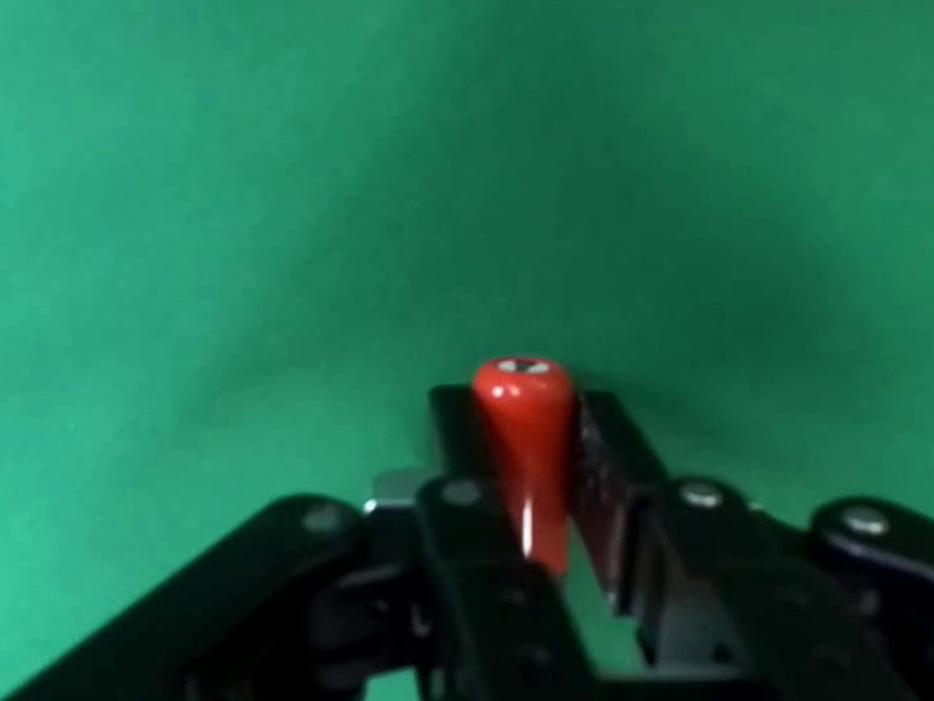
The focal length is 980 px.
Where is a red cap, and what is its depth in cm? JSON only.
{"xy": [524, 387], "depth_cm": 15.8}
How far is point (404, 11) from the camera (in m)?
0.163
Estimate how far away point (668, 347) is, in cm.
17.3
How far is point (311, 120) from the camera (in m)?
0.168
